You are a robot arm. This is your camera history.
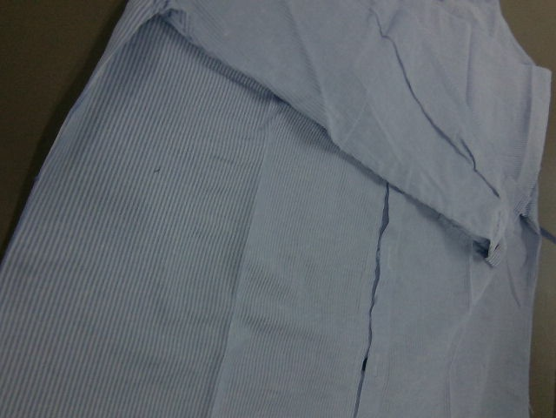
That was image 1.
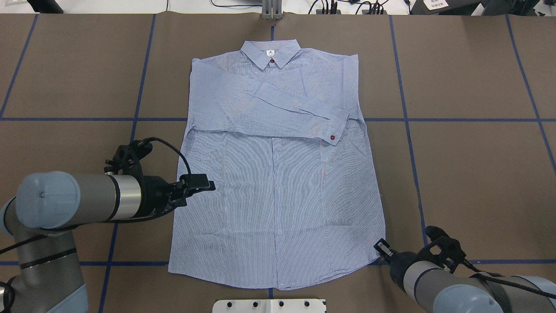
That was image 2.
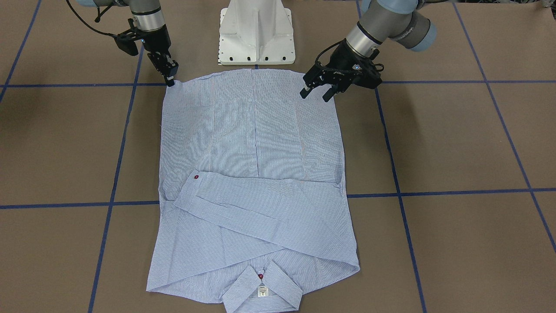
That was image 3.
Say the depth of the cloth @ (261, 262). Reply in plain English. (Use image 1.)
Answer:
Its depth is about 28.9 cm.
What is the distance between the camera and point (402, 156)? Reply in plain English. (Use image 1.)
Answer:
Looks like 38.6 cm.
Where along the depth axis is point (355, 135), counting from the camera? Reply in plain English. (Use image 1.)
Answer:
Looks like 34.9 cm.
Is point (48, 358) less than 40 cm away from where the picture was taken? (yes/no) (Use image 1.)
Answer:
Yes
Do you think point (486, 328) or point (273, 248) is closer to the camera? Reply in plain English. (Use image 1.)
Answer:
Point (273, 248) is closer to the camera.
